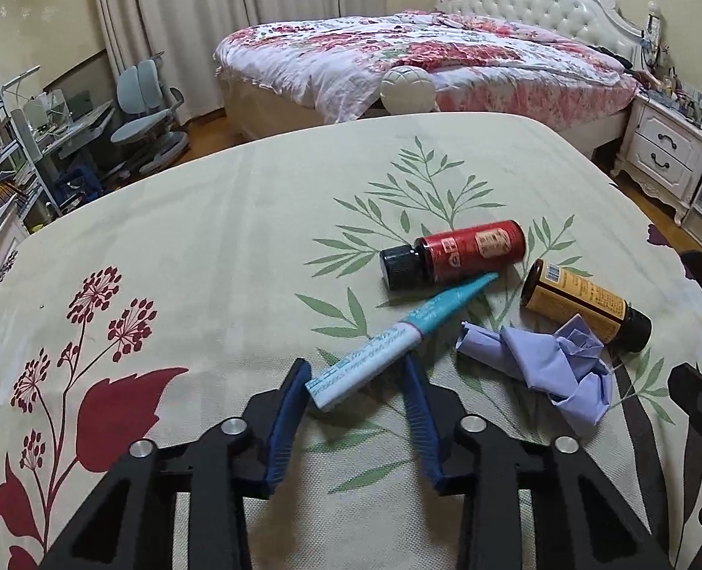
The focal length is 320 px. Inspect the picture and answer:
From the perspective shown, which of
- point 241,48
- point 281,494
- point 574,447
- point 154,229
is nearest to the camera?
point 574,447

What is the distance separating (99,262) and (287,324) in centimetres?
18.8

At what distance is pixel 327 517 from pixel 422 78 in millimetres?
531

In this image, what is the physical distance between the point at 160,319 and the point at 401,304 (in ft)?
0.43

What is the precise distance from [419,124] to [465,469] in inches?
11.67

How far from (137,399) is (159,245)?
11.7 centimetres

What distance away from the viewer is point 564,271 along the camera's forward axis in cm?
12.0

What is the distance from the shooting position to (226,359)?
13.5cm

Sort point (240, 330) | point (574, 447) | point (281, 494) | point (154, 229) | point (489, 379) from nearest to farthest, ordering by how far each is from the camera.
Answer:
point (574, 447), point (281, 494), point (489, 379), point (240, 330), point (154, 229)

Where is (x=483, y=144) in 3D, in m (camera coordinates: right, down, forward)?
(0.117, -0.124, 0.247)

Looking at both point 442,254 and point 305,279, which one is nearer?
point 442,254

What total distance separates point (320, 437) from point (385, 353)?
0.133 feet

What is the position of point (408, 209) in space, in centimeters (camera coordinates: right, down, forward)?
(3.5, -4.7, 19.1)

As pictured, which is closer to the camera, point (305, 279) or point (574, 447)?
point (574, 447)

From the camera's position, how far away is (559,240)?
16.5 cm

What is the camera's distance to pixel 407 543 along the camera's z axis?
0.265 ft

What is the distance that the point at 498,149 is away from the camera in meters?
0.24

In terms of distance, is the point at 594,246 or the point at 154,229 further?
the point at 154,229

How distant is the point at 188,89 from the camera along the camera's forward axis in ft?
6.53

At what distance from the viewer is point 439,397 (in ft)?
0.29

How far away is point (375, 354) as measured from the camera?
0.11 meters

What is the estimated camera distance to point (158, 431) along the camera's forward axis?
0.371ft

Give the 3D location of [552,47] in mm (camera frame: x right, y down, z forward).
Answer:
(983, -1166, 994)
